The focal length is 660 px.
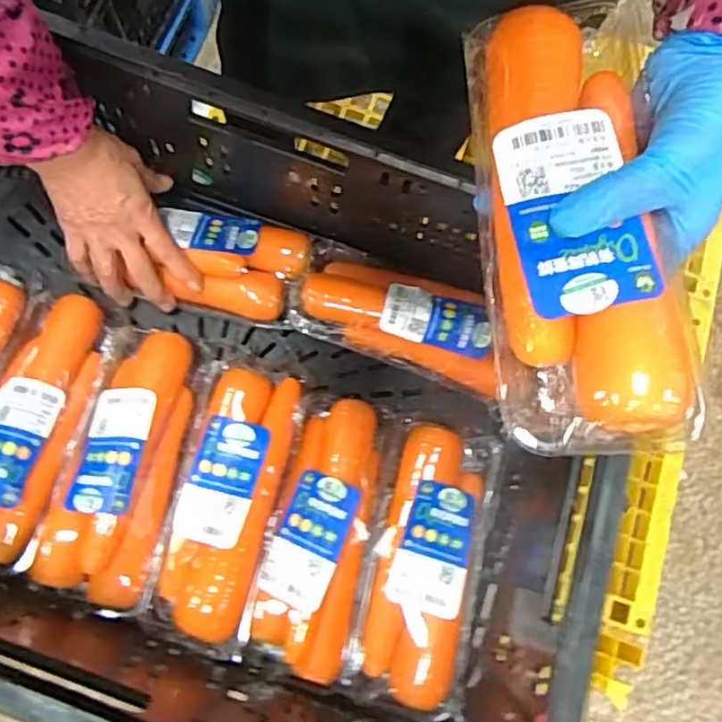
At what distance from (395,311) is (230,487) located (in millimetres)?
201

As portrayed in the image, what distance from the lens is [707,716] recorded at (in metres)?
1.193

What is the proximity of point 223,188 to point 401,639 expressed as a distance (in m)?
0.421

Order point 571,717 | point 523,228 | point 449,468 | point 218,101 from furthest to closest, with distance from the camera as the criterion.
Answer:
point 449,468 > point 218,101 > point 571,717 > point 523,228

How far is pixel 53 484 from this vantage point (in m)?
0.573

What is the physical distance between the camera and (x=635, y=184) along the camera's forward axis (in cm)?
28.9

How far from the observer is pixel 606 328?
305 millimetres

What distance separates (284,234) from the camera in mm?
604

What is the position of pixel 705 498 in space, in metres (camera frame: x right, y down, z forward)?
(0.651, 0.252, 1.282)

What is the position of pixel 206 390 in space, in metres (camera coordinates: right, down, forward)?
(-0.142, 0.023, 0.610)

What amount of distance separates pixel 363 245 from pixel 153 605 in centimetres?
35.4

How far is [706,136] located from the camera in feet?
0.954

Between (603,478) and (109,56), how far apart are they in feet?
1.439

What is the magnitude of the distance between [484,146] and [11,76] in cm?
30.1

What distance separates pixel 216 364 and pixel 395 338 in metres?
0.166

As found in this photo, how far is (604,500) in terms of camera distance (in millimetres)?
414

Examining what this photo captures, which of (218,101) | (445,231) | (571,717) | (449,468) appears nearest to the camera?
(571,717)

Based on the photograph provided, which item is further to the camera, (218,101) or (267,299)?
(267,299)

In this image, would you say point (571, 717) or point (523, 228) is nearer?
point (523, 228)

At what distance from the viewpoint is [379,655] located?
566mm

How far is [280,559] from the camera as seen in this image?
0.559 metres

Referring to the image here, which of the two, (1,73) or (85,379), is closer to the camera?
(1,73)

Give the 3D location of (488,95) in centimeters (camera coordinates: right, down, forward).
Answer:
(6.8, -14.2, 33.5)
